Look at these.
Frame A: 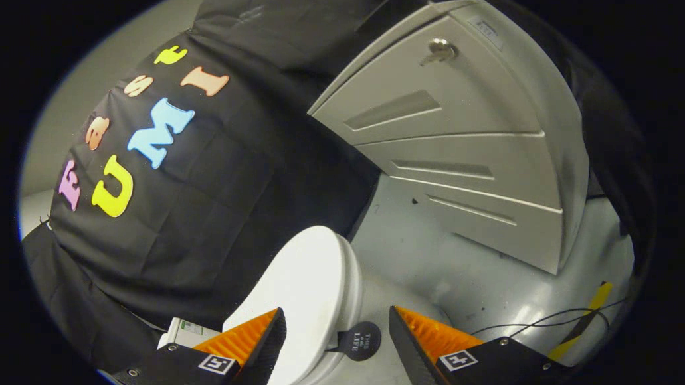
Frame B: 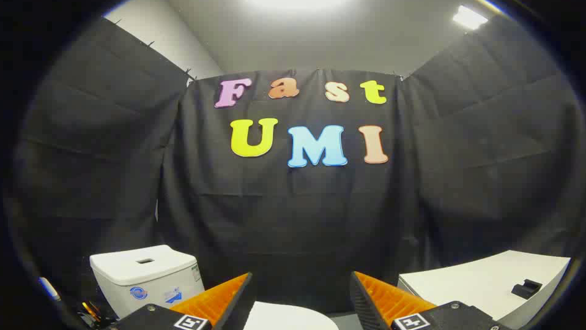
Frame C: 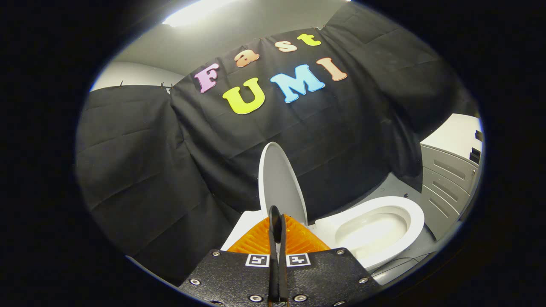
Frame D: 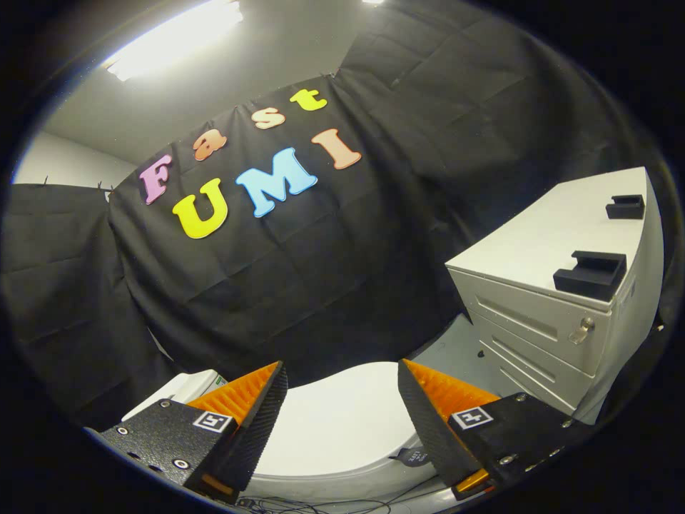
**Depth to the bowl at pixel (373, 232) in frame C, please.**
14.1 inches.

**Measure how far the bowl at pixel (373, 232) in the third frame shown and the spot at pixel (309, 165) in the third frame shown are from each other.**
29.7 inches.

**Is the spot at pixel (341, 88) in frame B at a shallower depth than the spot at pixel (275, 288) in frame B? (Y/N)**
N.

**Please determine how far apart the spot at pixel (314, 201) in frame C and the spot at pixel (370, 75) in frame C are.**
54.4 inches.

